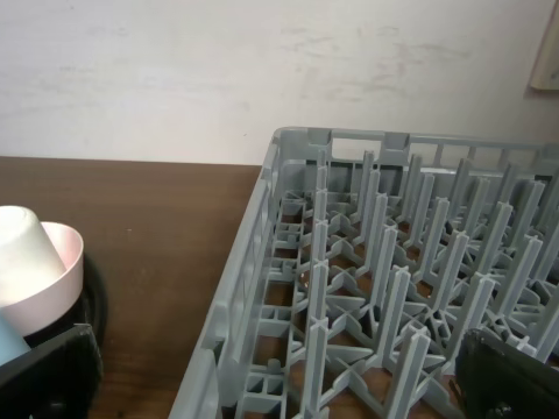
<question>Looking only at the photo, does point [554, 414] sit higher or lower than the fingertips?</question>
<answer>Lower.</answer>
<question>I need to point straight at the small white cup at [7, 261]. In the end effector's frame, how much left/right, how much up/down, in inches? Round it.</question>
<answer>Left: 8 inches / down: 4 inches.</answer>
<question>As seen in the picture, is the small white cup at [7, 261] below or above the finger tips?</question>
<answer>Above.</answer>
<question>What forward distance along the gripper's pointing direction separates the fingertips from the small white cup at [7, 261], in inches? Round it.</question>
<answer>About 7 inches.</answer>
